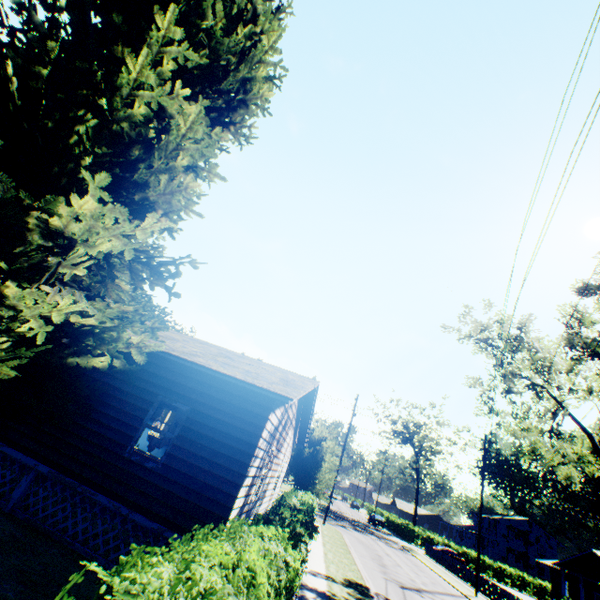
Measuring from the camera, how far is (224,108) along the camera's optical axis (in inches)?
421

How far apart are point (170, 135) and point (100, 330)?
492cm

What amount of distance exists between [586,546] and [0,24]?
117 meters

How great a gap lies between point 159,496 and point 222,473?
1.52 m

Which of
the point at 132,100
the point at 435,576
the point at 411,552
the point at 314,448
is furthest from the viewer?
the point at 411,552

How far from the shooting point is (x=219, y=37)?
9.70m

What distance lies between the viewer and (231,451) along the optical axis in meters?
7.55

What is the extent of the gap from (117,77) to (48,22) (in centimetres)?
183

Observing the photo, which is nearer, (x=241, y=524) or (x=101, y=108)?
(x=241, y=524)

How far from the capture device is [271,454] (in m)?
10.2

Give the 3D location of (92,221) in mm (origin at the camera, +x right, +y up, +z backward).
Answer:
(-4210, 1587, -6082)

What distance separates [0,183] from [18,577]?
21.8ft

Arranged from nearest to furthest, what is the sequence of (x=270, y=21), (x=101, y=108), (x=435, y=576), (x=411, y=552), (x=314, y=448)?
(x=101, y=108) → (x=270, y=21) → (x=314, y=448) → (x=435, y=576) → (x=411, y=552)

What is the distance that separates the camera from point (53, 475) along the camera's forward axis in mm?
7336

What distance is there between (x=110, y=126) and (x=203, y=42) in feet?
13.8

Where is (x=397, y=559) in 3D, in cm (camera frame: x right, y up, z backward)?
(827, -2189, -2533)

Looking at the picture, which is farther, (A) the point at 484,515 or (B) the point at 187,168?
(A) the point at 484,515

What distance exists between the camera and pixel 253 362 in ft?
40.1

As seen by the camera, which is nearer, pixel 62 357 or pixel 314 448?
pixel 62 357

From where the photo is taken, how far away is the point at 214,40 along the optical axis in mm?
9148

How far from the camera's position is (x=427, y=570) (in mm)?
26078

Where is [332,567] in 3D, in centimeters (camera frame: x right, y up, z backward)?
(149, -1232, -1380)

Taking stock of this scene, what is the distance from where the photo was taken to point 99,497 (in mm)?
7066
